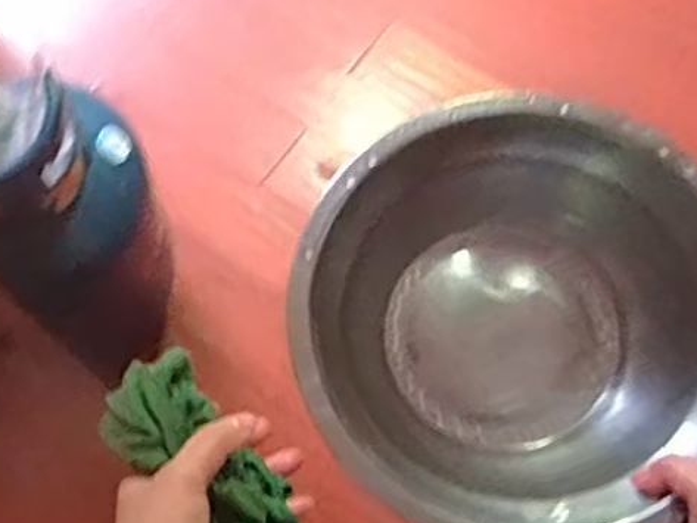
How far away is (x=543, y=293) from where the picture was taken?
0.604 meters

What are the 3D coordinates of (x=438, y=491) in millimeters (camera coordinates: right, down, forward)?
(52, 139, 526)

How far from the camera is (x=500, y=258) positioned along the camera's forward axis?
60.6cm

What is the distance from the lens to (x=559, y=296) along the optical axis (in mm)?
603

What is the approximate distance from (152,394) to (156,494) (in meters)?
0.057

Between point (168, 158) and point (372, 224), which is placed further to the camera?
point (168, 158)

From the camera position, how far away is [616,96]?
1708mm

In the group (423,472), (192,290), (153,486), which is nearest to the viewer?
(153,486)

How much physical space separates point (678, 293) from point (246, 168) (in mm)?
973

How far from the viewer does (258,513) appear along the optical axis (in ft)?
1.475

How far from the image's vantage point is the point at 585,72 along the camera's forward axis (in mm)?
1727

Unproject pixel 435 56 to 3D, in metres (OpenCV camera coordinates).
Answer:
(0.141, -0.352, 1.549)

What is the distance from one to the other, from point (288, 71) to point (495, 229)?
3.209ft

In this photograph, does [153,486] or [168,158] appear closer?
[153,486]

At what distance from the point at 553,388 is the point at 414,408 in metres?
0.093

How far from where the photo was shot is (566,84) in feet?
5.627

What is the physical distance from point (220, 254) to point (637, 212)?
3.079 feet

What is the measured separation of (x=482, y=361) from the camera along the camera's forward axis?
1.945ft

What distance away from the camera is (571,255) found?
0.602 m

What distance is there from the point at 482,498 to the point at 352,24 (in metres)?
1.180

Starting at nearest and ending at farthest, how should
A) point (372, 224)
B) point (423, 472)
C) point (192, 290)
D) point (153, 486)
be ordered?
1. point (153, 486)
2. point (423, 472)
3. point (372, 224)
4. point (192, 290)

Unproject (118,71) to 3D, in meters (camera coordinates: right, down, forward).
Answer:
(-0.403, -0.332, 1.466)

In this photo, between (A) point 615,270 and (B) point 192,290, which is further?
(B) point 192,290
